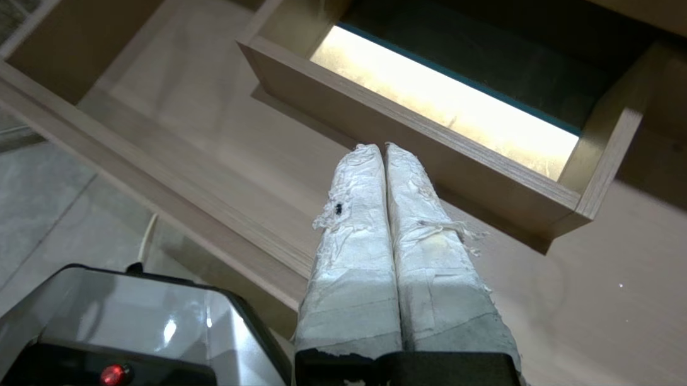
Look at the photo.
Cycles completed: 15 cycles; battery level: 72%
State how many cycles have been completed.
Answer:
15 cycles have been completed.
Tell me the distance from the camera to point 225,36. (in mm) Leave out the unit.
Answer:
609
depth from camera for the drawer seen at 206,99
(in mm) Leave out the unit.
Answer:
583
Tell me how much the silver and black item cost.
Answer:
I can't tell what it cost from the photo.
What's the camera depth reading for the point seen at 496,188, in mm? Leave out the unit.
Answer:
428
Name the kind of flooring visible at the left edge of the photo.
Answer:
Grey tiles.
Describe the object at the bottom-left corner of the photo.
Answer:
It is a shiny silver and black appliance, possibly a toaster or kettle, with a glowing red light.
